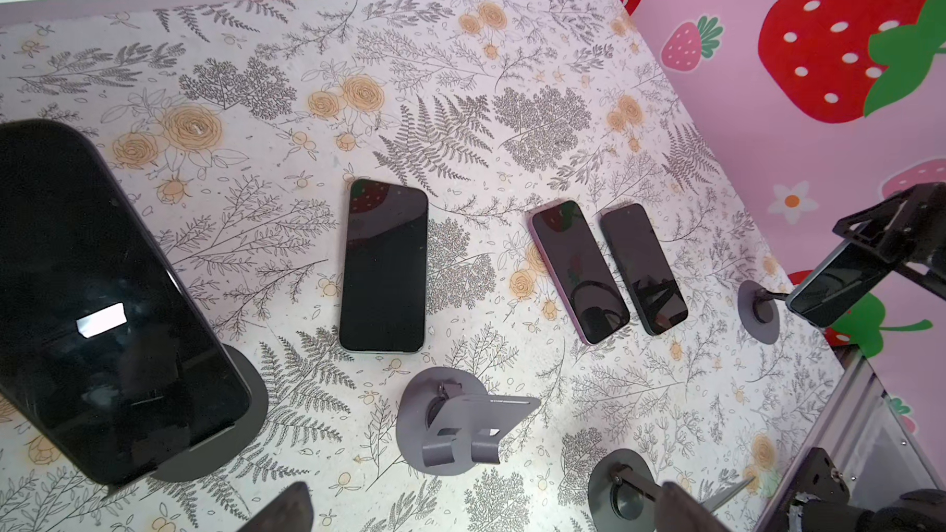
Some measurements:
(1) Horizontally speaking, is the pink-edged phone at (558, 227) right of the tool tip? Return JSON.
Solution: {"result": true}
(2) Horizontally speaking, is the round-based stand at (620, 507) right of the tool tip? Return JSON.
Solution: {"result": true}
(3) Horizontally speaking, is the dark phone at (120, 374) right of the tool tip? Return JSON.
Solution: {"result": false}
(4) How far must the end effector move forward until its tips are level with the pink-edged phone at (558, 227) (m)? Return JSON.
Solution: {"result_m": 0.298}
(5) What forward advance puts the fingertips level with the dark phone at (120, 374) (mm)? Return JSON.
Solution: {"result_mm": 65}
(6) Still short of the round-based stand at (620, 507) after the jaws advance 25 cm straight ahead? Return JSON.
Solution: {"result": false}
